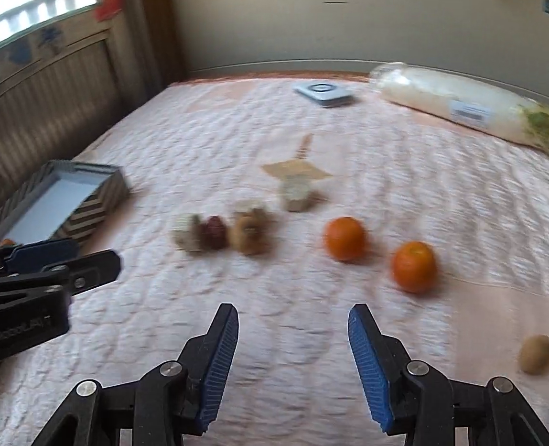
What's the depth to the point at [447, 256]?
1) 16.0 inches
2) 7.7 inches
2
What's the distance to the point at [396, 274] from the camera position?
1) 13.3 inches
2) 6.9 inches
2
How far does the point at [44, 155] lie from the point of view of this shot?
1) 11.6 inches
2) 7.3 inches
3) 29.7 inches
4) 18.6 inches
4
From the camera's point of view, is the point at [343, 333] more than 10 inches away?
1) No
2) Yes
1
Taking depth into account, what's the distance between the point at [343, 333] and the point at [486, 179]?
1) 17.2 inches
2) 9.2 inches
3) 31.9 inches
2
